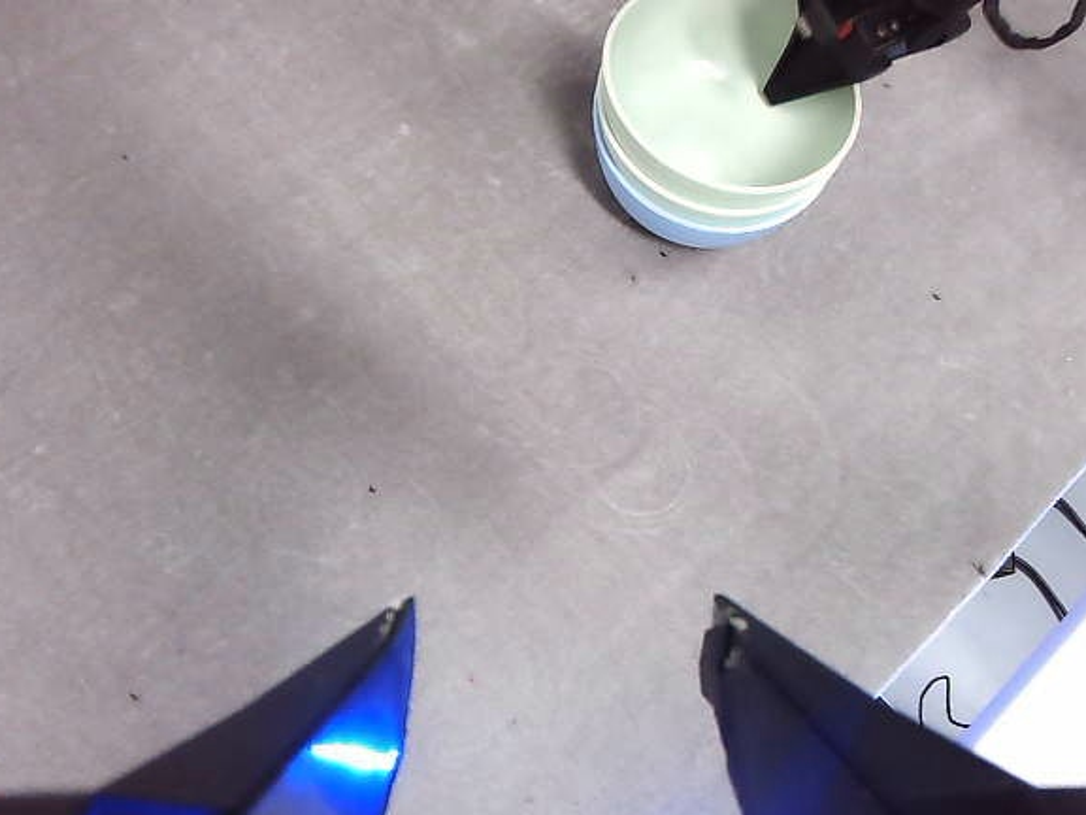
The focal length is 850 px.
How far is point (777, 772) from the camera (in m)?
0.094
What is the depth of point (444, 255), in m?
0.493
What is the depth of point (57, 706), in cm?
40.6
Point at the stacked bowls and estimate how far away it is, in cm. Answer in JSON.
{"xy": [728, 123], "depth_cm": 49.6}
